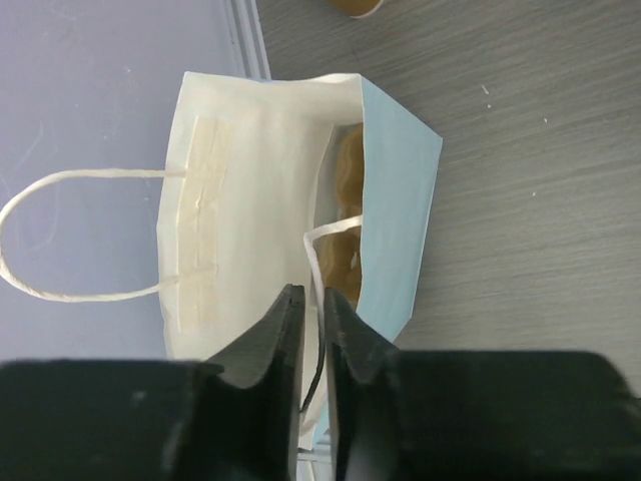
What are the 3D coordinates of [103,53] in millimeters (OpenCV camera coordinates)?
(-205, -178, 367)

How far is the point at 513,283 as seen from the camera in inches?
16.41

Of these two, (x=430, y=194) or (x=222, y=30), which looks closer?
(x=430, y=194)

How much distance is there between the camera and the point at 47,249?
0.294 m

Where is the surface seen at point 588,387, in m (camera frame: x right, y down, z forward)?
(0.023, 0.012, 0.033)

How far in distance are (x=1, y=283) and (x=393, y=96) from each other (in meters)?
0.400

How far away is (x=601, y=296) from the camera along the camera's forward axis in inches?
15.15

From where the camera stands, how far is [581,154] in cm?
37.9

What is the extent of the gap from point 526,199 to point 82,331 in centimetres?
42.7

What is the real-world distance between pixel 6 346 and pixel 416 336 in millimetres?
386

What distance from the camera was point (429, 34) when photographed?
42.3 cm

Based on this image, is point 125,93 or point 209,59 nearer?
point 125,93

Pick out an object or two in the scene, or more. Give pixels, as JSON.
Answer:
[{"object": "light blue paper bag", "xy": [401, 210]}]

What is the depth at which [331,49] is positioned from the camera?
0.470 m

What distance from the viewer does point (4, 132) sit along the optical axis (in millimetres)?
280

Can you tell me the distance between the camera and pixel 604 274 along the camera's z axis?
38.2 cm

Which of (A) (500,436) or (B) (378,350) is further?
(B) (378,350)
